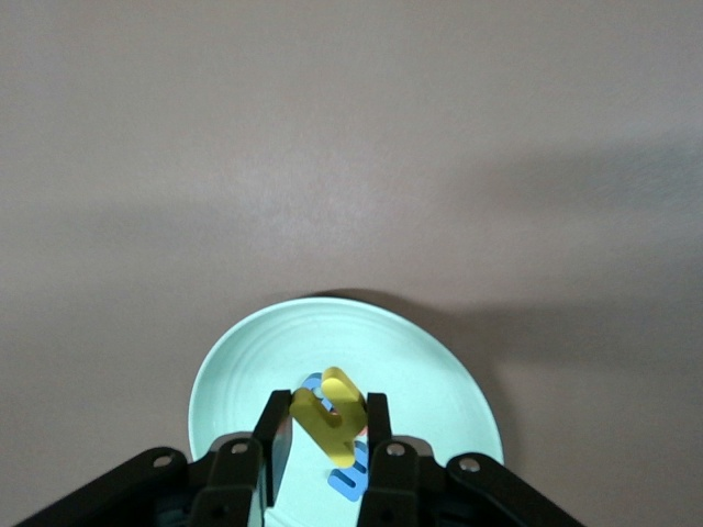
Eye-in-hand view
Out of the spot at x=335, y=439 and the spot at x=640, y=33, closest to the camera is the spot at x=335, y=439.
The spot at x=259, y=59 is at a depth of 261 millimeters.
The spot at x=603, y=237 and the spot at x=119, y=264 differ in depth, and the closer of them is the spot at x=603, y=237.
